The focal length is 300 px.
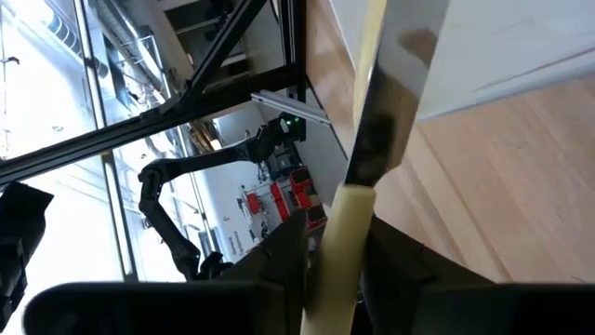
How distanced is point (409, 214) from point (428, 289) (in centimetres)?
30.0

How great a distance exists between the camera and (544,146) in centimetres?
15.1

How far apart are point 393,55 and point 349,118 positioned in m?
0.350

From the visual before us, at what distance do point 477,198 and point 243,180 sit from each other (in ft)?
17.349

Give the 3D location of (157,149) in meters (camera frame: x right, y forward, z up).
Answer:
(-2.381, 5.064, 0.340)

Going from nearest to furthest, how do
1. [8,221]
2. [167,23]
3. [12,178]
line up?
[8,221]
[12,178]
[167,23]

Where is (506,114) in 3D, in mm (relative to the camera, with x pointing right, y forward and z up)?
(115, 166, 30)

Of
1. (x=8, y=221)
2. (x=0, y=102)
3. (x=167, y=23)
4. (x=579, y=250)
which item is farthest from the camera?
(x=167, y=23)

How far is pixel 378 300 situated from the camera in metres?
0.080

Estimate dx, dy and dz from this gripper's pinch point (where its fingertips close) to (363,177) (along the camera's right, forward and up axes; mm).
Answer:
(7, -29, 16)

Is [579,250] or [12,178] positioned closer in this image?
[579,250]

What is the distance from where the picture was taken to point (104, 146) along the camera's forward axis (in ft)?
1.658

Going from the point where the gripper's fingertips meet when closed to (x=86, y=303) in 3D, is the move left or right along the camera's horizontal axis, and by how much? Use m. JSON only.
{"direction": "left", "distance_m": 0.036}

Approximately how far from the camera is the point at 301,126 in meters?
0.754

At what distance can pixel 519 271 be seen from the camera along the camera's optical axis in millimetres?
202

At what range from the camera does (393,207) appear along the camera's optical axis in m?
0.376

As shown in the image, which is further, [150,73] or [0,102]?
[150,73]

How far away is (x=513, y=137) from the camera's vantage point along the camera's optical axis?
0.167 meters

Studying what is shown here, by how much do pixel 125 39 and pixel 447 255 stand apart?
5672 mm

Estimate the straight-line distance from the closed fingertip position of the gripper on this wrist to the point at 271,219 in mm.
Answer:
5388

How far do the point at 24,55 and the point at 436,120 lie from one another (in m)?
4.145

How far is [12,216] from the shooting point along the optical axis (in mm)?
252

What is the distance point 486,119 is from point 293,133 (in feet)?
1.968

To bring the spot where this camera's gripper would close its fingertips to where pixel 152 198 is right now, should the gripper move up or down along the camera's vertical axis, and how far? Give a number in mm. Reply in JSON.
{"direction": "down", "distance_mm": 52}

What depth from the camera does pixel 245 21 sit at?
396mm

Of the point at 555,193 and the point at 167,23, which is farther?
the point at 167,23

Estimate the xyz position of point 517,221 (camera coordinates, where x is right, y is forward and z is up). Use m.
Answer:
(0.137, 0.187, -0.033)
